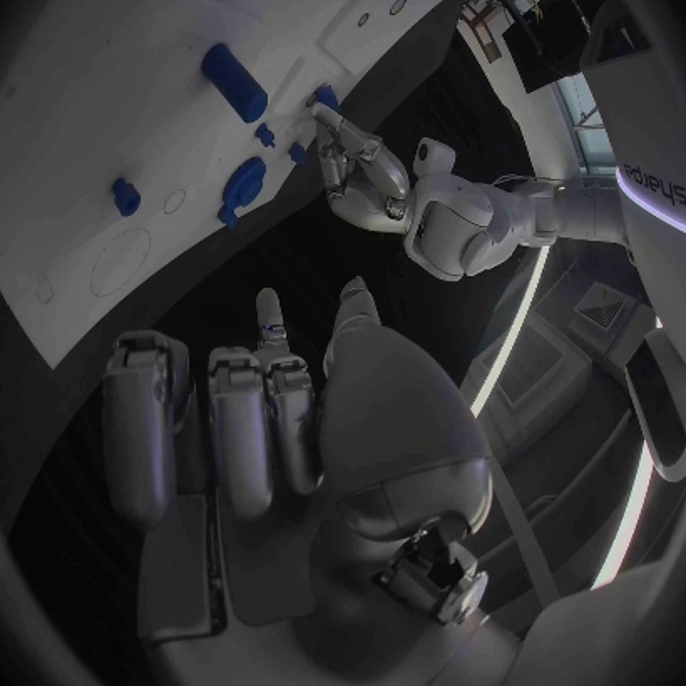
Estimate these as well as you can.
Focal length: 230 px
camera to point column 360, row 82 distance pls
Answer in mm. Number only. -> 244
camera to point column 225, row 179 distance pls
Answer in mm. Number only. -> 189
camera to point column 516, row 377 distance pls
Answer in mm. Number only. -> 1993
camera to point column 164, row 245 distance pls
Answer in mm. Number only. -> 172
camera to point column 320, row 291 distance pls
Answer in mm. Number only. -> 827
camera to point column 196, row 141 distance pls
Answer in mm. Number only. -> 101
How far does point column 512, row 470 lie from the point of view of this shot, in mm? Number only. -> 1767
